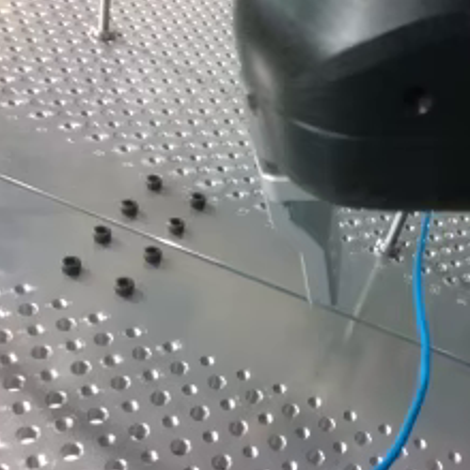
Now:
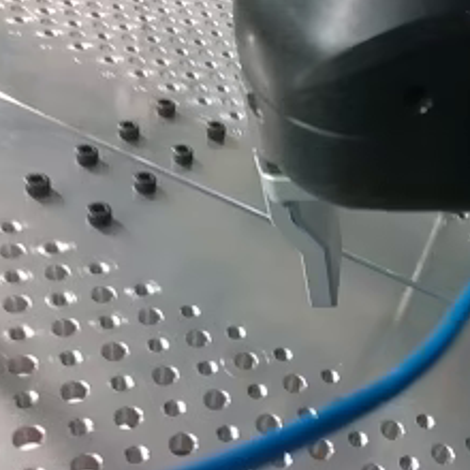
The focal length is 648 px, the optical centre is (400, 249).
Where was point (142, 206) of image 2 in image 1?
[153, 275]
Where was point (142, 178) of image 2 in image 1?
[149, 251]
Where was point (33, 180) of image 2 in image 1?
[67, 262]
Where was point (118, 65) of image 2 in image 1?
[104, 142]
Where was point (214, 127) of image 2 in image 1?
[196, 198]
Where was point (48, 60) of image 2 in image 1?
[46, 143]
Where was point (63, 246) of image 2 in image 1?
[99, 314]
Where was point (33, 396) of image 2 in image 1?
[110, 437]
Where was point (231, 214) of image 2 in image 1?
[222, 276]
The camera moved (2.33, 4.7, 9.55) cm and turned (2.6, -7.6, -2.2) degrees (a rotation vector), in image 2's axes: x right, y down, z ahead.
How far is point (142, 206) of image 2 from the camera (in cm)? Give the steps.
Same point in image 1: (153, 275)
Lens distortion: small
Without the rotation = (153, 275) rotated by (-2.6, 7.6, 2.2) degrees = (245, 295)
Parallax in x = 245 - 142 = 103 px
Pixels from centre = 245 - 400 = -155 px
Depth = (focal length * move right - pixels from centre * move ahead) / parallax = (648 * 2.33 - (-155) * 9.55) / 103 = (1509.84 - (-1480.25)) / 103 = 2990.09 / 103 = 29.0 cm
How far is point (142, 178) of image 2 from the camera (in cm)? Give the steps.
Same point in image 1: (149, 251)
Lens distortion: small
Without the rotation = (149, 251) rotated by (-2.6, 7.6, 2.2) degrees = (243, 272)
Parallax in x = 243 - 142 = 101 px
Pixels from centre = 243 - 400 = -157 px
Depth = (focal length * move right - pixels from centre * move ahead) / parallax = (648 * 2.33 - (-157) * 9.55) / 101 = (1509.84 - (-1499.35)) / 101 = 3009.19 / 101 = 29.8 cm
